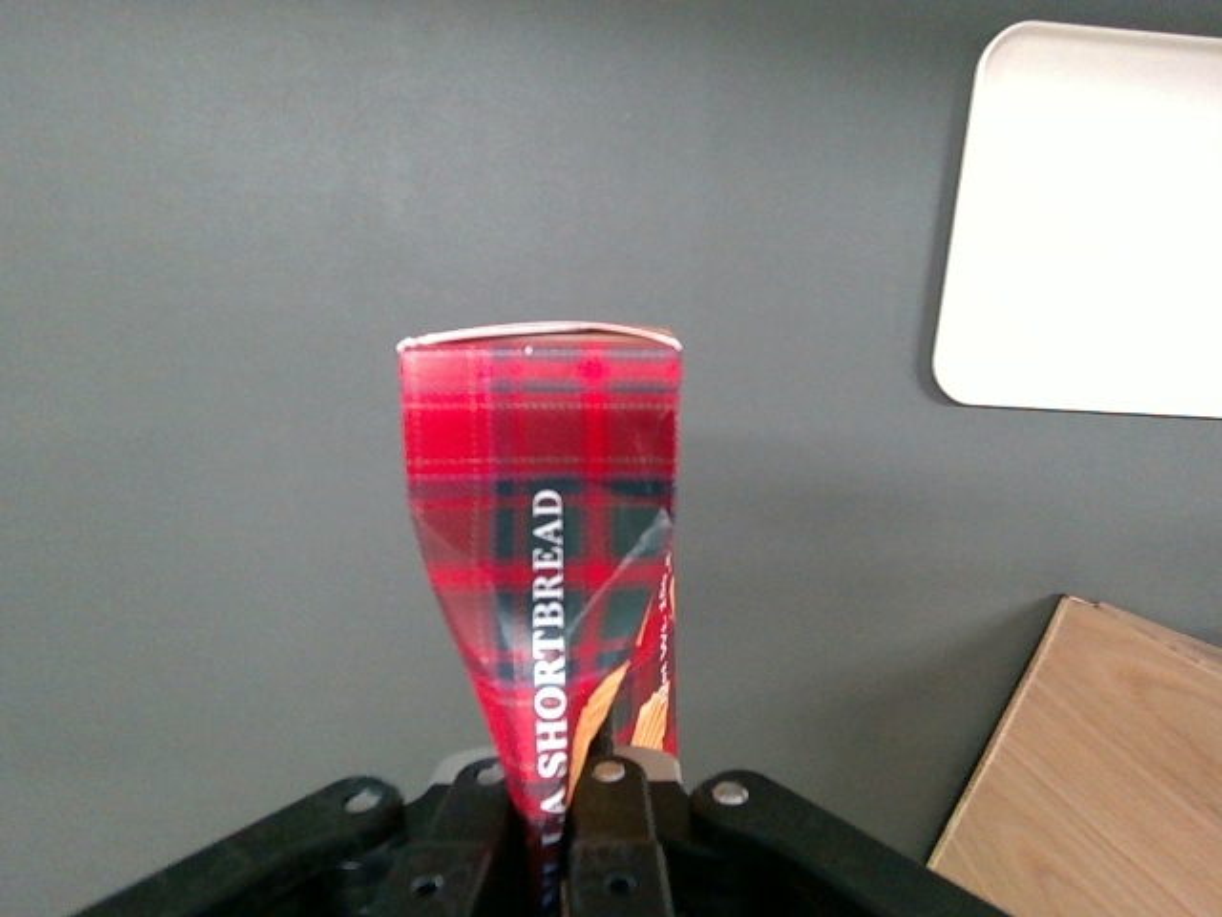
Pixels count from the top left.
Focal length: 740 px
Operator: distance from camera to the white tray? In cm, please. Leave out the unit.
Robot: 55
